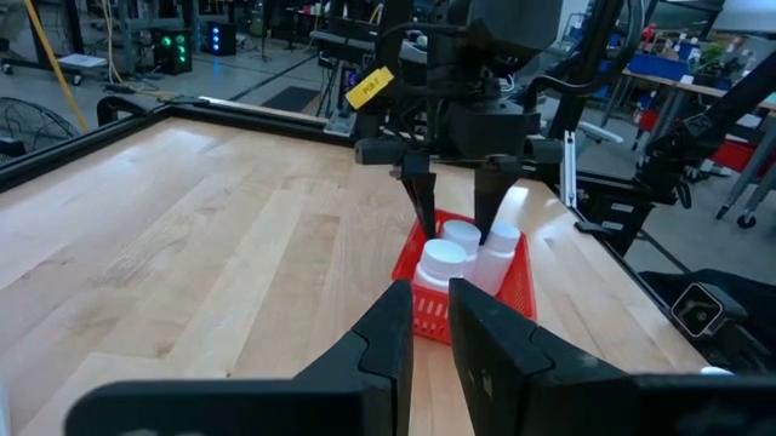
(1) To grab the basket seen at (515, 292), do I steer left or right?
Solution: right
(2) How far must I push the gripper forward so the fingertips line up with the basket seen at (515, 292)?
Solution: roughly 209 millimetres
